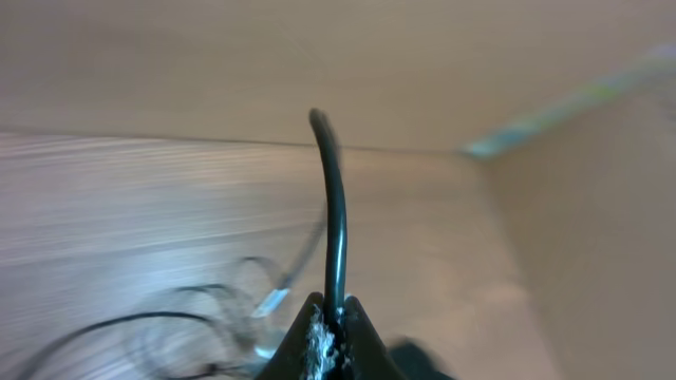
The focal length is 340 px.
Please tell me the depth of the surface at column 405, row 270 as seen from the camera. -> 712 millimetres.
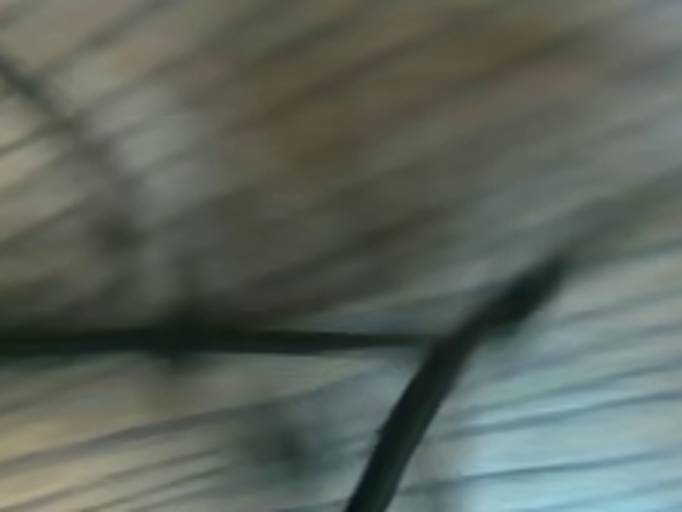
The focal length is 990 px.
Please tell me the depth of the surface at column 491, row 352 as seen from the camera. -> 170 millimetres.
